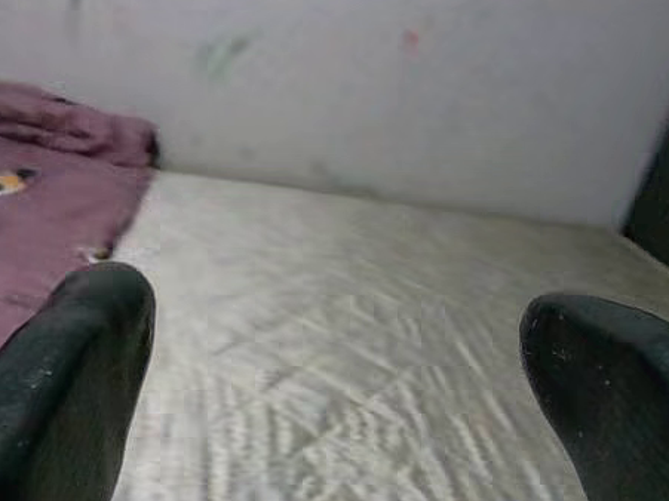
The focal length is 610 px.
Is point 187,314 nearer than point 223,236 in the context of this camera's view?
Yes

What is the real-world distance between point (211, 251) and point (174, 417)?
0.437 metres

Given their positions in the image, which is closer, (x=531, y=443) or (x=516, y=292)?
(x=531, y=443)

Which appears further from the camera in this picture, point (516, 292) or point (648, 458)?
point (516, 292)

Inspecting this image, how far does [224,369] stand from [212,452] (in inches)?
5.86

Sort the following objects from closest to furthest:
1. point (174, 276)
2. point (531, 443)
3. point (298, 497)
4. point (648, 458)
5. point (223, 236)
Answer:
point (648, 458)
point (298, 497)
point (531, 443)
point (174, 276)
point (223, 236)

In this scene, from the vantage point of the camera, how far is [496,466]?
0.724 metres

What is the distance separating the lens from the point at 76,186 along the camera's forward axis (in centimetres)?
112.3

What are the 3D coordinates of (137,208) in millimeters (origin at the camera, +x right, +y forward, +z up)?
(-389, 1171, 83)

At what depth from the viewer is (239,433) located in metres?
0.684

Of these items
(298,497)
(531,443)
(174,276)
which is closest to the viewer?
(298,497)

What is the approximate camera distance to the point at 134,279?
0.094 metres

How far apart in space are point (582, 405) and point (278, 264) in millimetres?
1005

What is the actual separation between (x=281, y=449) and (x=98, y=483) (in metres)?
0.627

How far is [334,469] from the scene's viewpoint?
666mm

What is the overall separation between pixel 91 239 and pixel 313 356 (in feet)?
1.375

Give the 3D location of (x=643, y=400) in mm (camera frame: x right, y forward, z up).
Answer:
(37, 74, -18)

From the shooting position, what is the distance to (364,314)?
985 mm

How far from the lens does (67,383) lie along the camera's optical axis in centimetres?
6.6

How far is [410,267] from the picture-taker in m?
1.195

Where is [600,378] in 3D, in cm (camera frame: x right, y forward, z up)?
(3.6, 8.3, -1.7)

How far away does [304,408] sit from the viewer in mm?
745
